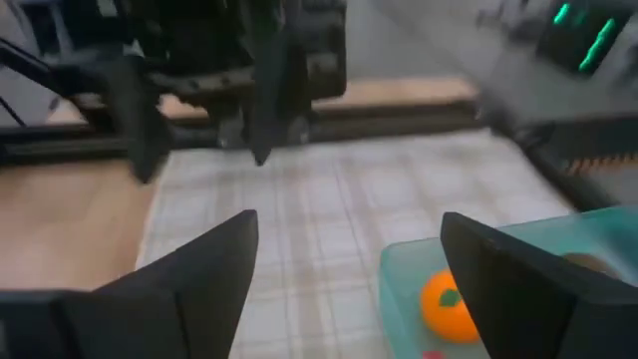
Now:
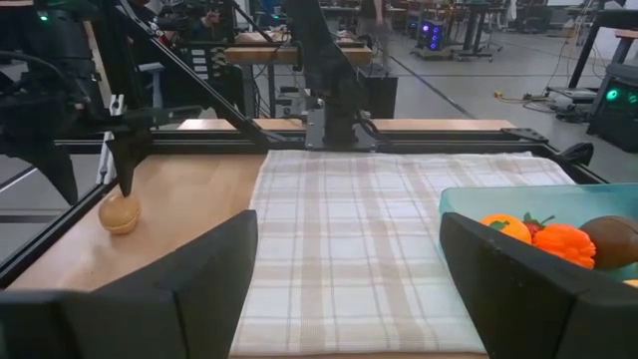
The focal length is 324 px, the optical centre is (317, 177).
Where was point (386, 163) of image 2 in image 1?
[320, 162]
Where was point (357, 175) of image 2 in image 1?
[283, 185]
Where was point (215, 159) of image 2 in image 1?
[99, 170]
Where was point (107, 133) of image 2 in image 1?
out of view
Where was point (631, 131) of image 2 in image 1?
[574, 53]
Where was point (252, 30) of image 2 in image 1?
out of view
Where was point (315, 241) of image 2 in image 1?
hidden
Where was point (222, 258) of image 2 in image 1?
on the gripper
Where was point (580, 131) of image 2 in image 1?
[528, 54]
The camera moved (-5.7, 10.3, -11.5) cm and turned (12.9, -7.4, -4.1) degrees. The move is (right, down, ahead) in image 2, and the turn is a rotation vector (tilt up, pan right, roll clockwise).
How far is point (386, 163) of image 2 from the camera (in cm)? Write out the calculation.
Match in image 1: (320, 162)
Lens distortion: small
With the camera's turn undone = (320, 162) rotated by (-12.9, 7.4, 4.1) degrees = (361, 238)
Disparity in y = 238 - 163 = 75 px
Pixels from centre = 238 - 177 = 61 px
Depth = (focal length * move down - pixels from centre * move ahead) / disparity = (324 * 10.3 - 61 * (-11.5)) / 75 = (3337.2 - (-701.5)) / 75 = 4038.7 / 75 = 53.8 cm
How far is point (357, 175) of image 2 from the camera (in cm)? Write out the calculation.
Match in image 1: (283, 185)
Lens distortion: small
With the camera's turn undone = (283, 185) rotated by (-12.9, 7.4, 4.1) degrees = (322, 258)
Disparity in y = 258 - 175 = 83 px
Pixels from centre = 258 - 177 = 81 px
Depth = (focal length * move down - pixels from centre * move ahead) / disparity = (324 * 10.3 - 81 * (-11.5)) / 83 = (3337.2 - (-931.5)) / 83 = 4268.7 / 83 = 51.4 cm
